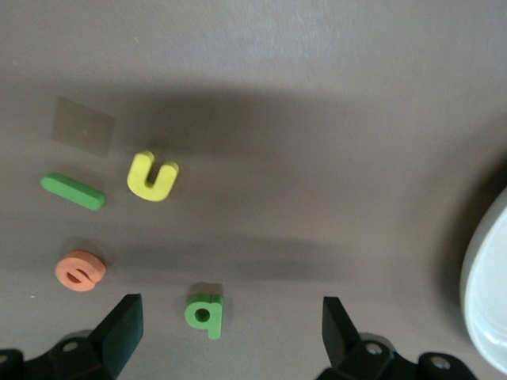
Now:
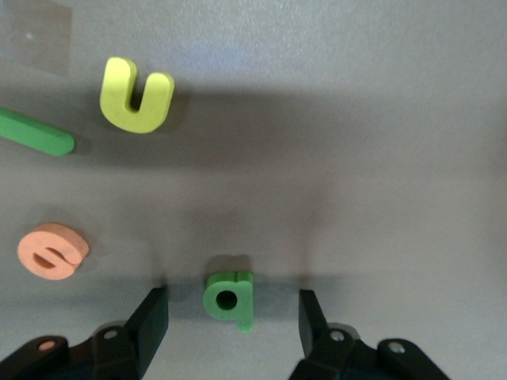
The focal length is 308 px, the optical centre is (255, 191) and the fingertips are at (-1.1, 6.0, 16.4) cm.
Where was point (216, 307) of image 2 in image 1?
[194, 319]
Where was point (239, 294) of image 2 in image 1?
[212, 311]
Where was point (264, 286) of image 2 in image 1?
[231, 307]
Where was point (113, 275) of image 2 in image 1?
[121, 290]
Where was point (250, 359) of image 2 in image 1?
[217, 359]
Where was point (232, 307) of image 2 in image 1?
[206, 320]
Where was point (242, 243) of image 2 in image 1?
[218, 275]
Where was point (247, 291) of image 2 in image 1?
[218, 310]
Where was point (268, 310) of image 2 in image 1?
[233, 324]
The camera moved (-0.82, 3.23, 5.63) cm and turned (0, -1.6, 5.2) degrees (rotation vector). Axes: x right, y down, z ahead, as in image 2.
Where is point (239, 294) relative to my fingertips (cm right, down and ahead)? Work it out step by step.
In image 1: (212, 311)
Lens distortion: small
Without the rotation = (212, 311) rotated by (0, 1.6, -5.2) degrees = (232, 314)
Shift in y = 314 - 294 = 20 px
Pixels from centre = 314 - 191 = 123 px
Depth = (focal length · move down - pixels from centre · move ahead) / shift = (308 · 3.23 - 123 · 5.63) / 20 = (994.84 - 692.49) / 20 = 302.35 / 20 = 15.1 cm
Right of the camera = (x - centre x) · depth / focal length = (239 - 255) · 15.1 / 308 = -0.8 cm
Down from the camera = (y - centre y) · depth / focal length = (294 - 191) · 15.1 / 308 = 5.0 cm
From the fingertips = (right, down, depth) - fingertips = (-0.8, 5.0, 15.1) - (-1.1, 6.0, 16.4) = (0.3, -1.0, -1.3) cm
Between the fingers? yes
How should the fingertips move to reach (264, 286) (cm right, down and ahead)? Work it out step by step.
In image 1: (231, 307)
Lens distortion: small
Without the rotation = (231, 307) rotated by (0, 1.6, -5.2) degrees = (250, 308)
Shift in y = 308 - 286 = 22 px
Pixels from centre = 308 - 191 = 117 px
Depth = (focal length · move down - pixels from centre · move ahead) / shift = (308 · 3.23 - 117 · 5.63) / 22 = (994.84 - 658.71) / 22 = 336.13 / 22 = 15.3 cm
Right of the camera = (x - centre x) · depth / focal length = (264 - 255) · 15.3 / 308 = 0.4 cm
Down from the camera = (y - centre y) · depth / focal length = (286 - 191) · 15.3 / 308 = 4.7 cm
From the fingertips = (right, down, depth) - fingertips = (0.4, 4.7, 15.3) - (-1.1, 6.0, 16.4) = (1.5, -1.3, -1.1) cm
Between the fingers? maybe
